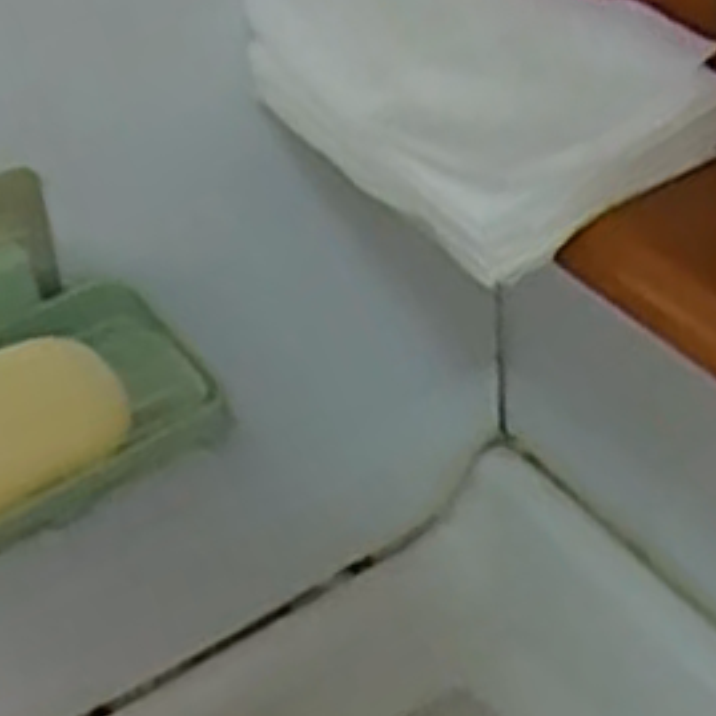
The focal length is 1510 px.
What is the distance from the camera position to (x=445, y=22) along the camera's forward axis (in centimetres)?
51.4

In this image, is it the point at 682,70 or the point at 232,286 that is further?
the point at 232,286

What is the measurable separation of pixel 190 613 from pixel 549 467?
0.631ft

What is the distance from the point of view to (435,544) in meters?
0.78

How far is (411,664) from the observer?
2.487ft

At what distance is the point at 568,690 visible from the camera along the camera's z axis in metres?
0.73

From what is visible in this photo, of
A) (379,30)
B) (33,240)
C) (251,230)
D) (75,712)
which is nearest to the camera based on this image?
(379,30)

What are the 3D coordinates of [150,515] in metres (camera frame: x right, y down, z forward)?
(-0.093, 0.070, 0.690)

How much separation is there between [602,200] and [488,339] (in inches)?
11.18

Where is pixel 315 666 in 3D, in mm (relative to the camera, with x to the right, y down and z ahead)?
(-20, 151, 755)

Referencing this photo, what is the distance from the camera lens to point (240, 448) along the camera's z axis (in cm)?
69.7

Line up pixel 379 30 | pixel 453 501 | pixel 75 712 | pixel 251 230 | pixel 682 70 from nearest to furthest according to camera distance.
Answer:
pixel 682 70 < pixel 379 30 < pixel 251 230 < pixel 75 712 < pixel 453 501

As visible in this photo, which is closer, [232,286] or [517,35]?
[517,35]

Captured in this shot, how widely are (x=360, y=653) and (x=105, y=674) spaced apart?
0.410 feet

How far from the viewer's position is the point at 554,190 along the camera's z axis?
456 millimetres

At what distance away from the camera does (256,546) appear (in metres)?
0.73

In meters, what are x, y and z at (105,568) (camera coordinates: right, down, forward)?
(-0.113, 0.094, 0.693)

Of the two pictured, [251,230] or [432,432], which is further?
[432,432]

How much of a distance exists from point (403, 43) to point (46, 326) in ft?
0.55

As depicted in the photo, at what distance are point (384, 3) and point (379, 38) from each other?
0.061 ft

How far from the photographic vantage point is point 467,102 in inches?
19.31

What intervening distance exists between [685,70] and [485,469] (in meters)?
0.35

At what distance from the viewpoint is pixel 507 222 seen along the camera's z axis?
45.5 centimetres
